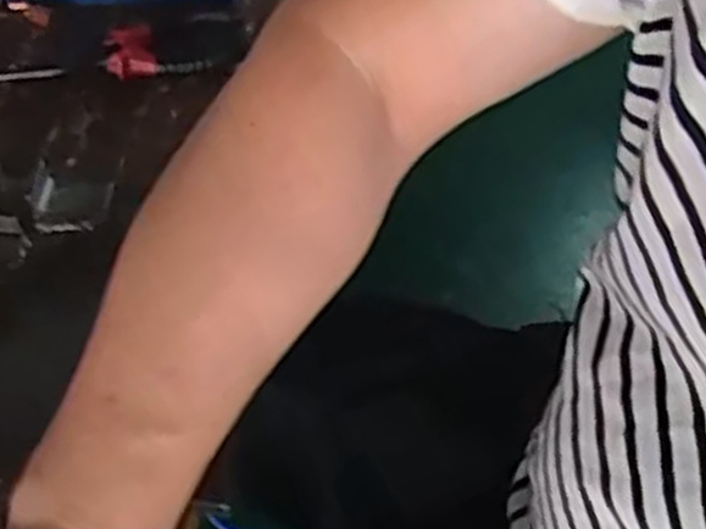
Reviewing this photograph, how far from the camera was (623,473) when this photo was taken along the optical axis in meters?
0.356

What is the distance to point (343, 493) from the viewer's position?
2.018 ft

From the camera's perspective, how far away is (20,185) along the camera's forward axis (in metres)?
0.501

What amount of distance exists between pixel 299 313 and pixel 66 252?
0.539 ft

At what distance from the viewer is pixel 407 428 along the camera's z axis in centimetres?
63.2

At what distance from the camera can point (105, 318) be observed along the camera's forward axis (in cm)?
36.7

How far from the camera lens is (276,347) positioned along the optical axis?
390 millimetres

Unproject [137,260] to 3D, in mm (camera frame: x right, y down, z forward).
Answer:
(-89, -2, 373)

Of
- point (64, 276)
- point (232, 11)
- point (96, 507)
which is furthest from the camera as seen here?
point (232, 11)

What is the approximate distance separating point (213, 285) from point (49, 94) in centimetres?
27.1

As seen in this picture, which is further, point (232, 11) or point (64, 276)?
point (232, 11)

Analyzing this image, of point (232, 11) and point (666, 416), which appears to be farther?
point (232, 11)

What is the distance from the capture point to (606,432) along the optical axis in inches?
14.52

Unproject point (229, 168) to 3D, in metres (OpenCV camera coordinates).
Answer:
(-0.050, -0.038, 0.368)

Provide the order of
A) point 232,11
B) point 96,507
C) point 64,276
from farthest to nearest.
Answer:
point 232,11 → point 64,276 → point 96,507

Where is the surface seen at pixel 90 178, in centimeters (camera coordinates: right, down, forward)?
(-15.2, -5.0, 52.2)

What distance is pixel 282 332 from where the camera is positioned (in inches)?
15.36

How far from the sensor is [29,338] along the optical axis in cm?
45.9

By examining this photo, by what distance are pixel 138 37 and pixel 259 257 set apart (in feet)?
0.872

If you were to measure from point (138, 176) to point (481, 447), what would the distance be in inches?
11.49

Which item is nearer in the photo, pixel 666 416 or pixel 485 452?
pixel 666 416

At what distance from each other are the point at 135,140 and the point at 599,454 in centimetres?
33.1

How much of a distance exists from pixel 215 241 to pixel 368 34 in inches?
4.00
